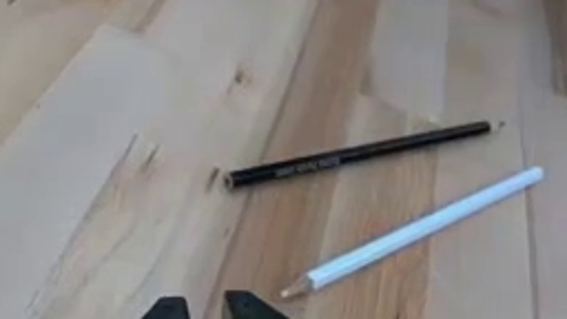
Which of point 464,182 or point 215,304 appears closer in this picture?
point 215,304

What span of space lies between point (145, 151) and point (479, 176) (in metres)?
0.166

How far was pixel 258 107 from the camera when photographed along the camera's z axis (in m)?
0.347

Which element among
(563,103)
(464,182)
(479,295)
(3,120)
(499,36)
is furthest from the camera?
(499,36)

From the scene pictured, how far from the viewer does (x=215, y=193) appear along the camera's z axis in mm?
292

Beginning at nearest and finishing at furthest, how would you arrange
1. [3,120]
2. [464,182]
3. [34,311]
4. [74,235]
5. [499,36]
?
[34,311], [74,235], [3,120], [464,182], [499,36]

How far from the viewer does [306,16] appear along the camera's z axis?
431mm

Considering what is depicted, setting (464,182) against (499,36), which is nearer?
(464,182)

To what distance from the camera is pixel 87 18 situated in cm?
35.4

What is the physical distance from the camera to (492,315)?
0.298 meters

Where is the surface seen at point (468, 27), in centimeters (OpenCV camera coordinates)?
(11.2, -8.2, 48.9)

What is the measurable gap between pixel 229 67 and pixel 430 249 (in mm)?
131

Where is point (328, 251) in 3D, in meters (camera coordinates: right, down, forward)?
(0.017, 0.036, 0.291)

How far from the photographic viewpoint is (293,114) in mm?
354

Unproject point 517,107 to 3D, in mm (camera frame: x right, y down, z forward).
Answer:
(125, -28, 432)

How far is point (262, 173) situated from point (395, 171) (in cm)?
7.2

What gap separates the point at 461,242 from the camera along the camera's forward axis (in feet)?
1.068

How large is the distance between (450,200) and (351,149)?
50 millimetres

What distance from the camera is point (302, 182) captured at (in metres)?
0.317

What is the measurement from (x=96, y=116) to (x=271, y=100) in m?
0.091

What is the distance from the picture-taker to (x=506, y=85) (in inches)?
17.57
